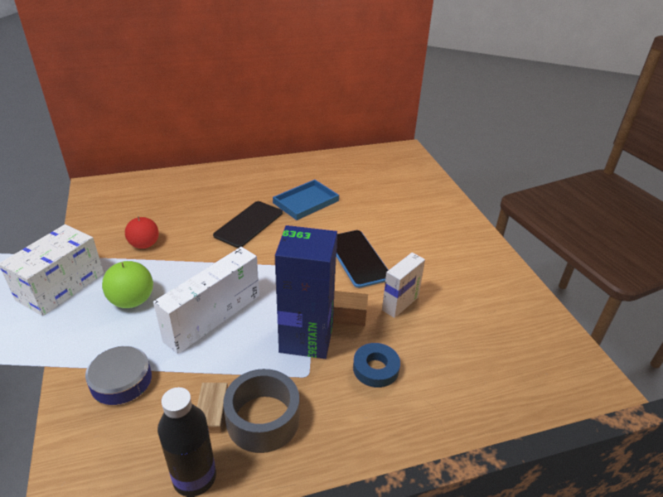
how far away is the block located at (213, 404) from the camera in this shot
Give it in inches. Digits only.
29.3
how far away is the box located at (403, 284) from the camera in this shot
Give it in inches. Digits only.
34.4
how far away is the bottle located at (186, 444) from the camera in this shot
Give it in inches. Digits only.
23.4
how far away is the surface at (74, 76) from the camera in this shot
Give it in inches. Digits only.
44.3
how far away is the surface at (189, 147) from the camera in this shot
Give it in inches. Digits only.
50.9
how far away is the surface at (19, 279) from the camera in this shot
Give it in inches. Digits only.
33.4
